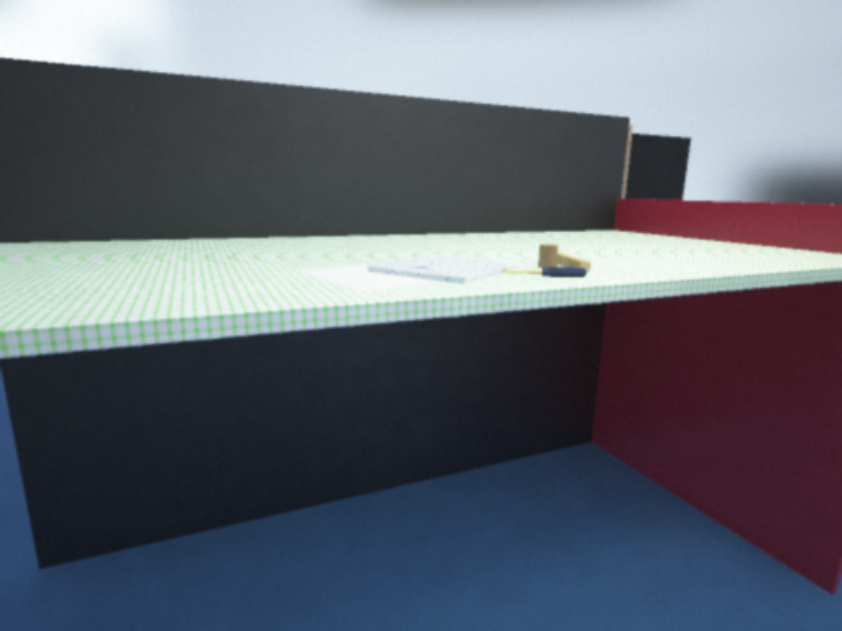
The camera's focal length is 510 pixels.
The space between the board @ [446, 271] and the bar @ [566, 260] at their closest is 10 cm.
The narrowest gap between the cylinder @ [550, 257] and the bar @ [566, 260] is 2 cm.
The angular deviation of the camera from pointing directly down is 76 deg.
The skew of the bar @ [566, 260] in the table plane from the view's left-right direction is 83 deg.
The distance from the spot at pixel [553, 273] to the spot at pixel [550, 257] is 10 cm.
